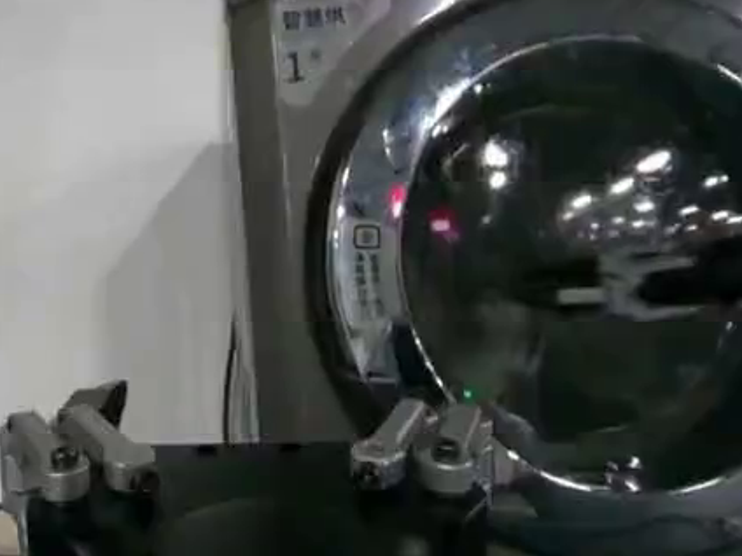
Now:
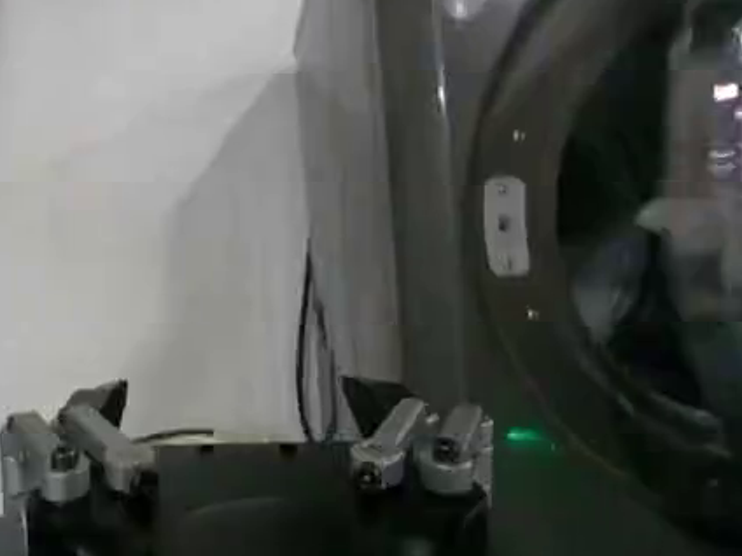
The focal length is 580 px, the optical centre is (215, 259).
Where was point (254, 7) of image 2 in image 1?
[187, 86]
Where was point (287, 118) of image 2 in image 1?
[217, 185]
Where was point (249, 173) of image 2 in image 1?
[181, 235]
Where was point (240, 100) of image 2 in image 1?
[174, 168]
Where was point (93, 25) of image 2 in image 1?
[40, 99]
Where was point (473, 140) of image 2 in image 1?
[309, 206]
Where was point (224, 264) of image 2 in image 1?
[157, 320]
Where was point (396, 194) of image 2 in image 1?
[250, 251]
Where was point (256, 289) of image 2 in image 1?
[187, 344]
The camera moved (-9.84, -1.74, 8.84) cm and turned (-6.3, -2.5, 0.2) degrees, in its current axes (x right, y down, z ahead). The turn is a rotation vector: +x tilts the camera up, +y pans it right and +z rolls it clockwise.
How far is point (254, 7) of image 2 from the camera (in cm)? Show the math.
Match in image 1: (187, 86)
Lens distortion: small
Corrected for the turn = (187, 86) rotated by (6.3, 2.5, -0.2) degrees = (211, 14)
Shift in x = 211 − 254 = -43 px
Pixels from centre = 211 − 215 = -4 px
Depth = (focal length × move right − pixels from centre × move ahead) ÷ shift = (580 × (-9.84) − (-4) × 8.84) ÷ (-43) = (-5707.2 − (-35.36)) ÷ (-43) = -5671.84 ÷ (-43) = 131.9 cm
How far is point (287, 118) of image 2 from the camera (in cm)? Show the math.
Match in image 1: (217, 185)
Lens distortion: small
Corrected for the turn = (217, 185) rotated by (6.3, 2.5, -0.2) degrees = (242, 119)
Shift in x = 242 − 287 = -45 px
Pixels from centre = 242 − 215 = 27 px
Depth = (focal length × move right − pixels from centre × move ahead) ÷ shift = (580 × (-9.84) − 27 × 8.84) ÷ (-45) = (-5707.2 − 238.68) ÷ (-45) = -5945.88 ÷ (-45) = 132.1 cm
